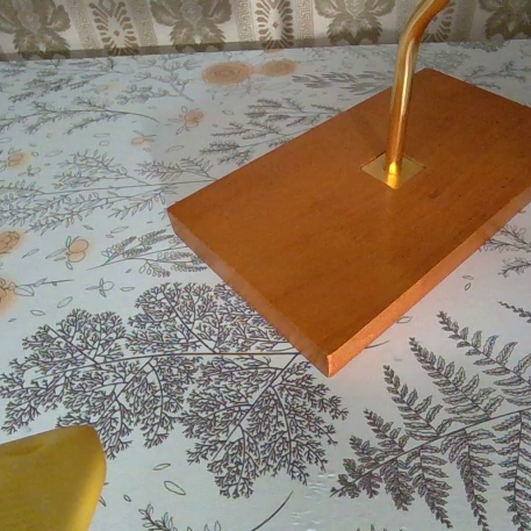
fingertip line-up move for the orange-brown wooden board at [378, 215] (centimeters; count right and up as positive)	[+2.7, +0.2]
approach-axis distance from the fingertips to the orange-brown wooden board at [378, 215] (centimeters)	14.6
